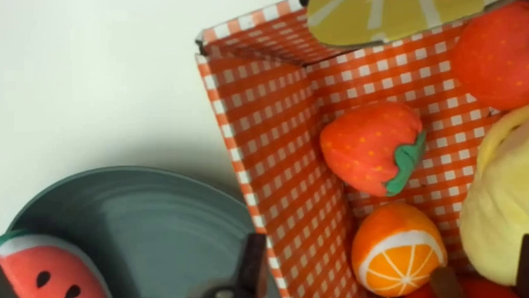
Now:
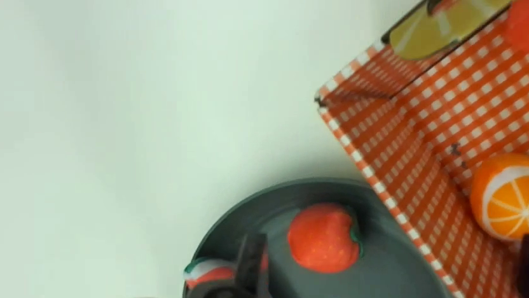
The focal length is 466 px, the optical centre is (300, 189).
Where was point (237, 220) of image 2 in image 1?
[72, 194]
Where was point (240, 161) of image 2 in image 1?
[92, 122]
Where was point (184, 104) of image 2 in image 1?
[30, 37]
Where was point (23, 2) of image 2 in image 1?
out of view
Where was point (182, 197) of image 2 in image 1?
[19, 147]
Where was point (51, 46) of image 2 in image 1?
out of view
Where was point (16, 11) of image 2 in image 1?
out of view
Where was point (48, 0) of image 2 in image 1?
out of view
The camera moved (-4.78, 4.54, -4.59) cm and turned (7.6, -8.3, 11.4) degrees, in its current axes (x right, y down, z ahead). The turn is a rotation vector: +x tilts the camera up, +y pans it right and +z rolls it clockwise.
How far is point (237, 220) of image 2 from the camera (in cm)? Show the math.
Match in image 1: (72, 194)
Lens distortion: small
With the camera's turn undone = (72, 194) rotated by (-7.6, 8.3, -11.4) degrees = (159, 291)
Disparity in x = 159 - 237 = -78 px
Pixels from centre = 159 - 300 = -141 px
Depth = (focal length * move right - pixels from centre * move ahead) / disparity = (466 * (-4.78) - (-141) * (-4.59)) / (-78) = (-2227.48 - 647.19) / (-78) = -2874.67 / (-78) = 36.9 cm
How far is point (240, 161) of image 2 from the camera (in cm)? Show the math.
Match in image 1: (92, 122)
Lens distortion: small
With the camera's turn undone = (92, 122) rotated by (-7.6, 8.3, -11.4) degrees = (166, 219)
Disparity in x = 166 - 240 = -74 px
Pixels from centre = 166 - 300 = -134 px
Depth = (focal length * move right - pixels from centre * move ahead) / disparity = (466 * (-4.78) - (-134) * (-4.59)) / (-74) = (-2227.48 - 615.06) / (-74) = -2842.54 / (-74) = 38.4 cm
